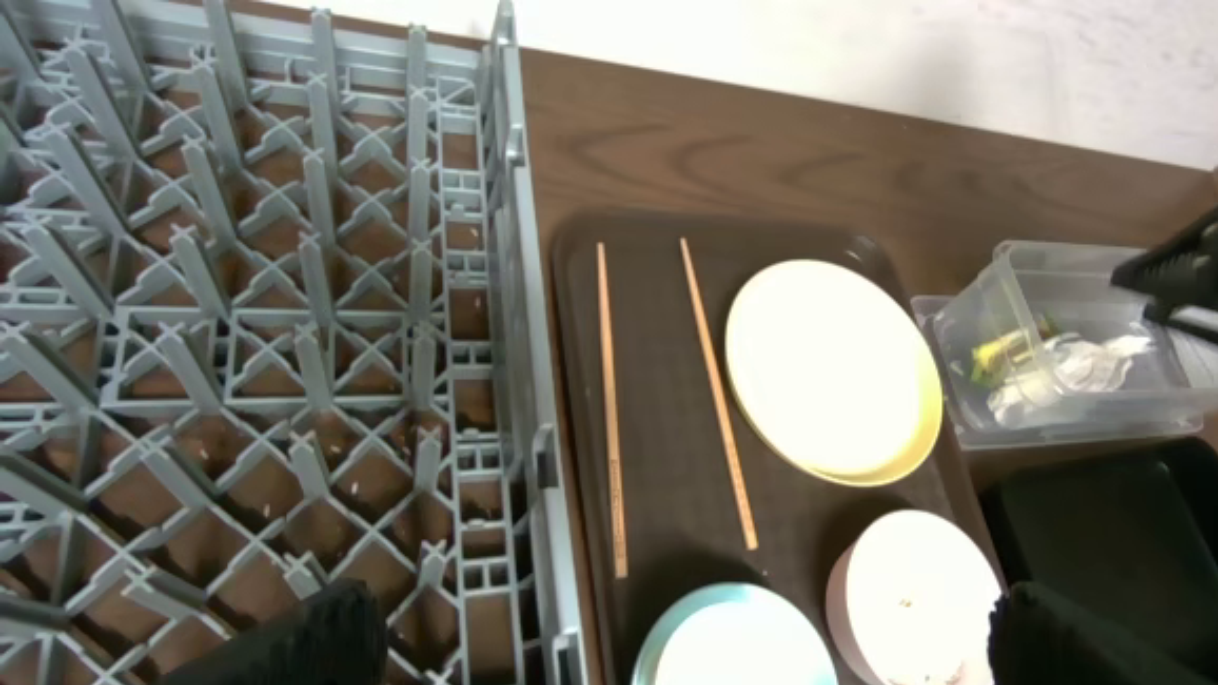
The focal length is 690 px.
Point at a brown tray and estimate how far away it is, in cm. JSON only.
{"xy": [812, 515], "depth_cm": 47.4}
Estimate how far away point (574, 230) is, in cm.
50.3
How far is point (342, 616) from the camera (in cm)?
8.9
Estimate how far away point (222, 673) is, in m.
0.068
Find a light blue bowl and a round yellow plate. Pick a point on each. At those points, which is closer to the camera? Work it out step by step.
Light blue bowl: pixel (822, 673), depth: about 38.4 cm
Round yellow plate: pixel (831, 367), depth: about 53.2 cm
Comparison: 38.4 < 53.2
Closer to the camera: light blue bowl
